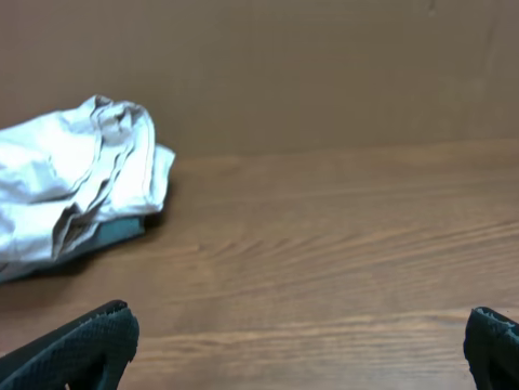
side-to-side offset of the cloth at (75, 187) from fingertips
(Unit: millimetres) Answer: 235 mm left
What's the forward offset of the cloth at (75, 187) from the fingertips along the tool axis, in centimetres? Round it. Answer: Roughly 26 cm
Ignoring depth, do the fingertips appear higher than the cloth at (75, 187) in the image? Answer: No
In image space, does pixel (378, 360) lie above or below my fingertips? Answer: Below
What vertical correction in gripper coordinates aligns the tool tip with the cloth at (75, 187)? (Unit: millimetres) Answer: 80 mm down
